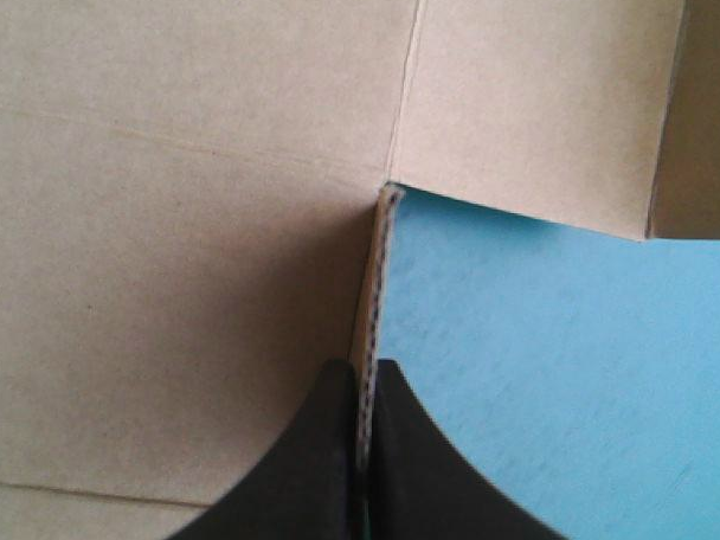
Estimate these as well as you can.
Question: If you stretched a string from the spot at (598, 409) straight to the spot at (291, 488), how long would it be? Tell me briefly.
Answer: Looks like 0.210 metres.

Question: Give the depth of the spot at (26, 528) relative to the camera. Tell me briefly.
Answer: 0.182 metres.

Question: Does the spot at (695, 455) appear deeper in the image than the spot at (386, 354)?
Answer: Yep.

